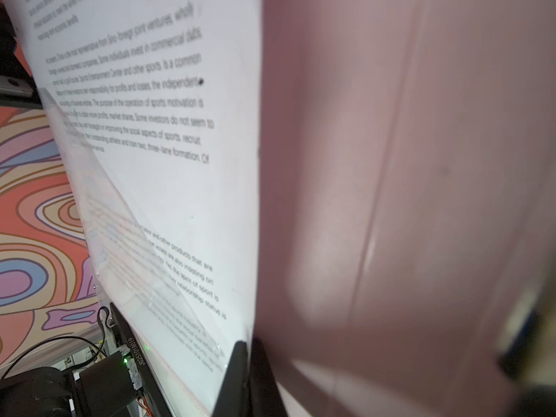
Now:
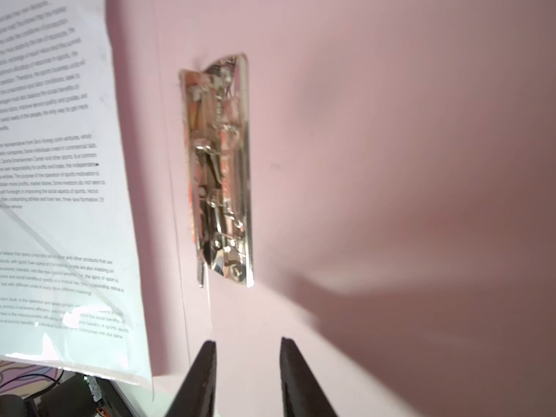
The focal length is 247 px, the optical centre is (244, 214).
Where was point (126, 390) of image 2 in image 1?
[169, 398]
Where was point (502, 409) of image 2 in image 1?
out of view
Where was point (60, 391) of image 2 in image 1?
[100, 369]
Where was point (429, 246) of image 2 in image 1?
out of view
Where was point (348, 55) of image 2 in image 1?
out of view
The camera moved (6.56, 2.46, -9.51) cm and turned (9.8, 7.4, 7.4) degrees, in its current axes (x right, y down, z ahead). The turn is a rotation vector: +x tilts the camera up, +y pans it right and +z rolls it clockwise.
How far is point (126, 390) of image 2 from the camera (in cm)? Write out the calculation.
In image 1: (169, 398)
Lens distortion: small, but non-square pixels can throw off triangulation
Depth by eye ≈ 30.7 cm
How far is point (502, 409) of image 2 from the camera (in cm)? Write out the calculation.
In image 1: out of view, so can't triangulate
Depth by eye ≈ 7.2 cm
